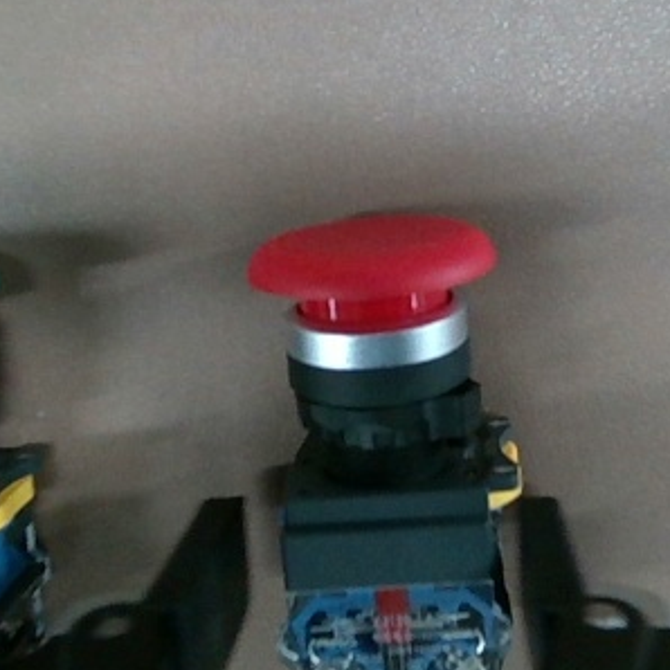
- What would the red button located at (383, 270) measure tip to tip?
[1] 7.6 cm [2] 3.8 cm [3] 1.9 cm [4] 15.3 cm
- 2
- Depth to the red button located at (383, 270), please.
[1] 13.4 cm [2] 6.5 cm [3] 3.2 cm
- 1
